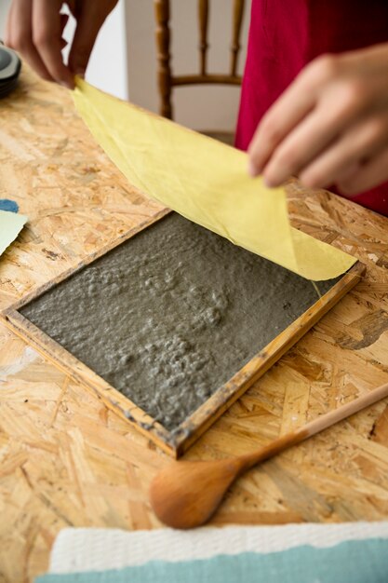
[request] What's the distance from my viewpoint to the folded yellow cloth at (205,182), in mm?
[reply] 601 mm
